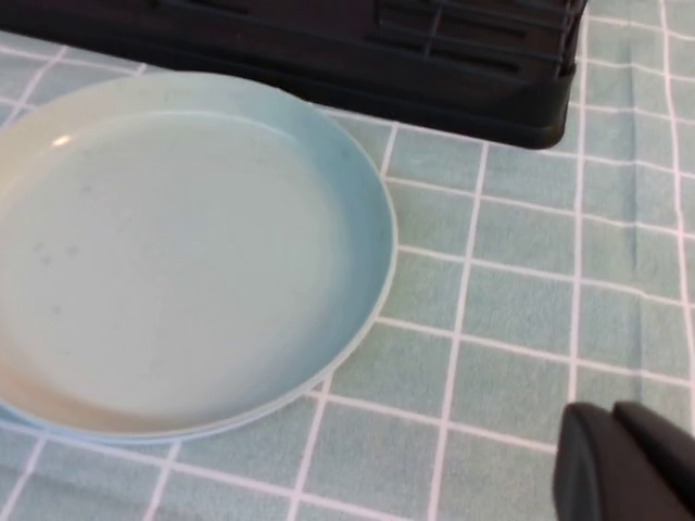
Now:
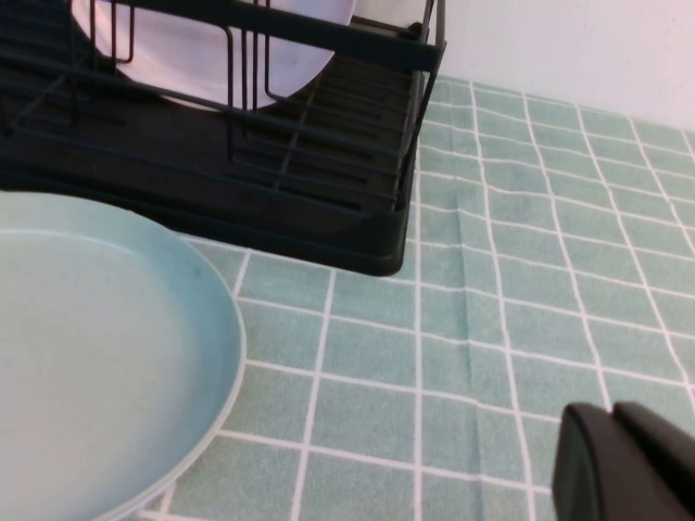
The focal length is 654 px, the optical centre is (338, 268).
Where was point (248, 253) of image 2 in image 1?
[394, 127]
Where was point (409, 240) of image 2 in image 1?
[573, 104]
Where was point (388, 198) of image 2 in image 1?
[552, 59]
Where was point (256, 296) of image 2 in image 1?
[405, 176]
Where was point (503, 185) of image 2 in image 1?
[688, 29]
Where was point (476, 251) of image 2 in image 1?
[650, 115]
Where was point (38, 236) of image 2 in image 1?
[191, 116]
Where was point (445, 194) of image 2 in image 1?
[617, 45]
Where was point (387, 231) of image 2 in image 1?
[548, 98]
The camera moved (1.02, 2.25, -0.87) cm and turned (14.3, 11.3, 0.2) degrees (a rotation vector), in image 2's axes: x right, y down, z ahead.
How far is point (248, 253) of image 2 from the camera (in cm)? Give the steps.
Same point in image 1: (394, 127)
Lens distortion: small
Without the rotation = (394, 127) rotated by (-14.3, -11.3, -0.2) degrees = (264, 293)
Parallax in y = 293 - 253 = 40 px
Pixels from centre = 293 - 268 = 25 px
Depth = (focal length * move down - pixels from centre * move ahead) / parallax = (654 * 2.25 - 25 * (-0.87)) / 40 = (1471.5 - (-21.75)) / 40 = 1493.25 / 40 = 37.3 cm
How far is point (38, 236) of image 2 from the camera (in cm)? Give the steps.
Same point in image 1: (191, 116)
Lens distortion: small
Without the rotation = (191, 116) rotated by (-14.3, -11.3, -0.2) degrees = (53, 279)
Parallax in y = 279 - 236 = 43 px
Pixels from centre = 279 - 268 = 11 px
Depth = (focal length * move down - pixels from centre * move ahead) / parallax = (654 * 2.25 - 11 * (-0.87)) / 43 = (1471.5 - (-9.57)) / 43 = 1481.07 / 43 = 34.4 cm
